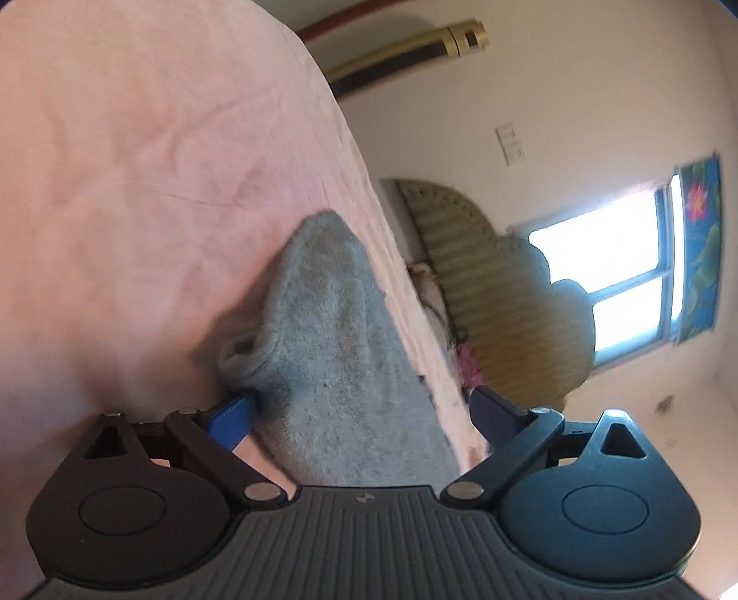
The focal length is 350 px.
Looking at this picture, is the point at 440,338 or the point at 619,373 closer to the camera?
the point at 440,338

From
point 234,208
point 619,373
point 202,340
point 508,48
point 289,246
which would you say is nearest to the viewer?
point 202,340

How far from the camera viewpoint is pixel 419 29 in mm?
1031

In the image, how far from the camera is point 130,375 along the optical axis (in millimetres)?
97

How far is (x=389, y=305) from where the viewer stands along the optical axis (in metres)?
0.464

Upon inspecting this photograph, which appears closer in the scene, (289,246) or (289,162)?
(289,246)

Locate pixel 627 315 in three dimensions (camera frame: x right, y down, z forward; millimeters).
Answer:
(1584, 39, 1644)

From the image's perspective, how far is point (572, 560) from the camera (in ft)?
0.122

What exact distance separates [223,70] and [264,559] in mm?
289

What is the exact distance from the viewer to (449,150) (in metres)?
1.280

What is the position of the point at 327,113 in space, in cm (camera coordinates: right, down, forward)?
(-5.8, -30.4, 47.4)

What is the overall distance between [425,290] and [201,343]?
1.205 metres

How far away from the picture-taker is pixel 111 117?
0.335 feet

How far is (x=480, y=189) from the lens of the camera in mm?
1350

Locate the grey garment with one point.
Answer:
[332,342]

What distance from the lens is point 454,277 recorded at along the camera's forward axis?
1.528 metres

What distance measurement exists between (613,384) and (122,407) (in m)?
2.490

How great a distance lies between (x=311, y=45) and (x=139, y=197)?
143.8cm
